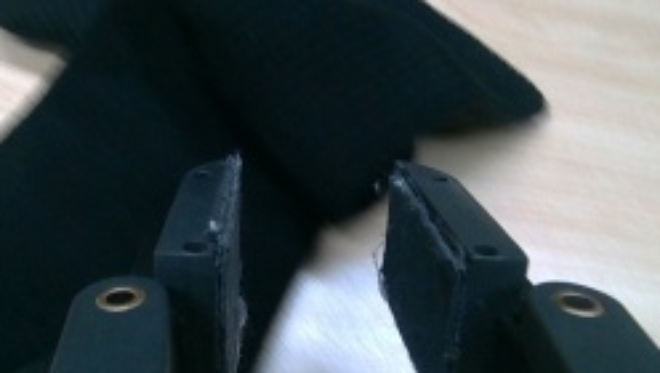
| pixel of the counter | [634, 70] |
| 3D dist the spot at [1, 286] to the spot at [113, 139] (centimeters) | 4.9 |
